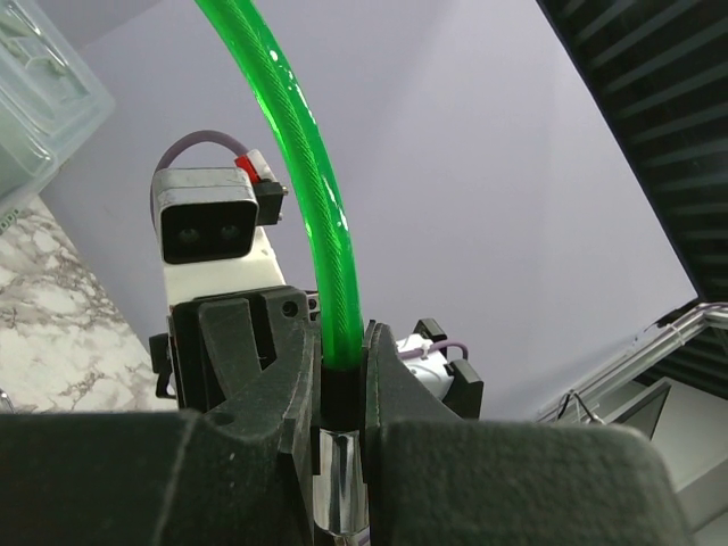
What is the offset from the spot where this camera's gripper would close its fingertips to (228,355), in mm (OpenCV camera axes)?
(-53, 14, 40)

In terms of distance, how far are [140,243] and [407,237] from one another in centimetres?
48.7

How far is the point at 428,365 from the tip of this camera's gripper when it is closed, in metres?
0.285

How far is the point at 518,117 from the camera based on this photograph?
2.693 feet

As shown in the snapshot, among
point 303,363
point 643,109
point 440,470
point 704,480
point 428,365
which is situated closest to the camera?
point 440,470

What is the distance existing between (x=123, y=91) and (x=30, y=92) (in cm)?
42.0

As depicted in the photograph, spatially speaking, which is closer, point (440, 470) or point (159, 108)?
point (440, 470)

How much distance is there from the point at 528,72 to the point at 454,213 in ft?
0.963

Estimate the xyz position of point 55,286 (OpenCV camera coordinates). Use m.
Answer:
(-0.461, 0.011, 0.650)

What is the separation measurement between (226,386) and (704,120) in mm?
3161

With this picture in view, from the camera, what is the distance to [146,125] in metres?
0.793

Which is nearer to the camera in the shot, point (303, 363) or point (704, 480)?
point (303, 363)

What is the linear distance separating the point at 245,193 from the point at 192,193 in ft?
0.071

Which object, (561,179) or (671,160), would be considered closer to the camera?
(561,179)

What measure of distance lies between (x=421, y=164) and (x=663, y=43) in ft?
8.316

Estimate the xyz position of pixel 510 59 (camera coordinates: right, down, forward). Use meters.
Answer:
(0.262, -0.403, 0.814)

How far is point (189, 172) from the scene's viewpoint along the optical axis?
7.59 inches

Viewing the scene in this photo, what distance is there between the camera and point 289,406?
3.15 inches

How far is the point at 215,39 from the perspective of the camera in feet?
2.588

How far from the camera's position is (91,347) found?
64.2 centimetres

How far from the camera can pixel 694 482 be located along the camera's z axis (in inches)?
100.75

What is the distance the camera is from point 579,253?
33.24 inches

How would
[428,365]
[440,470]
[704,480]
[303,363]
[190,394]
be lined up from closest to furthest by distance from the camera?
[440,470]
[303,363]
[190,394]
[428,365]
[704,480]

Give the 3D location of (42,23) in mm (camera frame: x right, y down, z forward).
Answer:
(-417, -327, 566)

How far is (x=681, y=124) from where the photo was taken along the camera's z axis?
2627mm

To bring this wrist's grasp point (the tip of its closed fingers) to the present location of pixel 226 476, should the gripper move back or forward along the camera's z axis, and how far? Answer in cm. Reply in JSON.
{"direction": "back", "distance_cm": 10.8}

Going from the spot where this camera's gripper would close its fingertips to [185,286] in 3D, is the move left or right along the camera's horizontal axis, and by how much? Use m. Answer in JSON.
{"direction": "left", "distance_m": 0.077}
